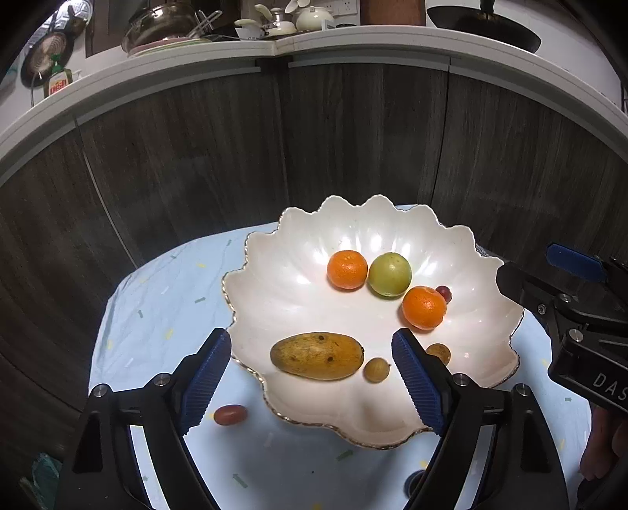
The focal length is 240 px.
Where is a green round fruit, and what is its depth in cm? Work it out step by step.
Position in the image: (389, 274)
Edges: (382, 296), (397, 253)
Span in pixels = sqrt((397 - 382)^2 + (296 - 253)^2) = 46 px
Actual span ≈ 4.8 cm
Distance from the camera = focal length * actual span / span in pixels = 240 * 4.8 / 46 = 25.0 cm
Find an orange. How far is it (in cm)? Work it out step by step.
Position in the image: (347, 270)
Edges: (347, 250), (347, 291)
Span in pixels = 291 - 250 = 41 px
Actual span ≈ 4.5 cm
Distance from the camera = focal length * actual span / span in pixels = 240 * 4.5 / 41 = 26.3 cm
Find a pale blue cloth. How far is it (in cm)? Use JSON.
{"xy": [157, 314], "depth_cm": 25.8}
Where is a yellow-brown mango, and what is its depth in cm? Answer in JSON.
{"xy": [317, 355], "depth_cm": 16.5}
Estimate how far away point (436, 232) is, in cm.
27.3
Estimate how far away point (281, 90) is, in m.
0.46
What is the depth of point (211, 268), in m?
0.32
